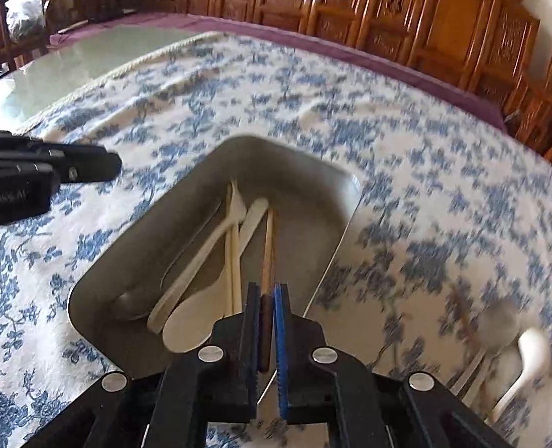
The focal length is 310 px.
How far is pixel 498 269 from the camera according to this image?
268 mm

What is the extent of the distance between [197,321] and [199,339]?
13 millimetres

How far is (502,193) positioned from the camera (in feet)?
1.188

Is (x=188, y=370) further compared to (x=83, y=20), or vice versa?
(x=83, y=20)

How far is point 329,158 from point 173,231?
0.652 feet

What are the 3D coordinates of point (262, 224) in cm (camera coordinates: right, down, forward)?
(-1.1, 0.0, 26.6)

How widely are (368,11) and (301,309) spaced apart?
1247mm

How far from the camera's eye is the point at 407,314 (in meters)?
0.227

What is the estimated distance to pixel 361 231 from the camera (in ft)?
0.913

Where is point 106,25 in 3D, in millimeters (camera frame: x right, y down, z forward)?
(-818, -965, 1104)

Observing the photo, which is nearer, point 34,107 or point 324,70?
point 34,107

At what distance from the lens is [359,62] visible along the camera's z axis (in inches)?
37.50

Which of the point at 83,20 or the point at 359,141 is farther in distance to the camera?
the point at 83,20

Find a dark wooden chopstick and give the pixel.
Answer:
(267, 249)

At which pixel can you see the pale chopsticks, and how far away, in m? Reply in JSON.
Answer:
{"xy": [234, 254], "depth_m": 0.230}

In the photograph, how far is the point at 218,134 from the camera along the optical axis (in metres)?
0.353

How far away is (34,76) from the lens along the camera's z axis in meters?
0.470

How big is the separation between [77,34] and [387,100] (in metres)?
1.374

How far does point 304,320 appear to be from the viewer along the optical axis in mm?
100
